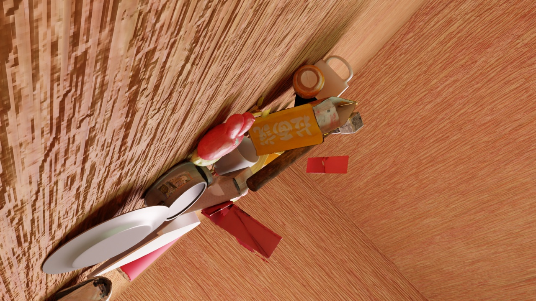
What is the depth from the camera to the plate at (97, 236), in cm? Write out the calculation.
Edge pixels: (44, 271), (169, 208)
Real size parallel to the image plane ≈ 19.8 cm
Size in the image = √((169 − 44)² + (271 − 208)²) = 140 px
Focal length ≈ 380 px
Distance = focal length × real size ÷ size in the image = 380 × 19.8 ÷ 140 = 53.7 cm
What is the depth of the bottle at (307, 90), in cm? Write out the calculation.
Edge pixels: (308, 64), (308, 98)
Real size parallel to the image plane ≈ 7.1 cm
Size in the image = 98 − 64 = 34 px
Distance = focal length × real size ÷ size in the image = 380 × 7.1 ÷ 34 = 79.4 cm
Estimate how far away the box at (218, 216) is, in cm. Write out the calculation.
Edge pixels: (118, 267), (277, 245)
Real size parallel to the image plane ≈ 33.5 cm
Size in the image = √((277 − 118)² + (267 − 245)²) = 161 px
Distance = focal length × real size ÷ size in the image = 380 × 33.5 ÷ 161 = 79.1 cm
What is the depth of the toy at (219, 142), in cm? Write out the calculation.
Edge pixels: (190, 161), (254, 116)
Real size parallel to the image plane ≈ 12.1 cm
Size in the image = √((254 − 190)² + (161 − 116)²) = 78 px
Distance = focal length × real size ÷ size in the image = 380 × 12.1 ÷ 78 = 58.9 cm
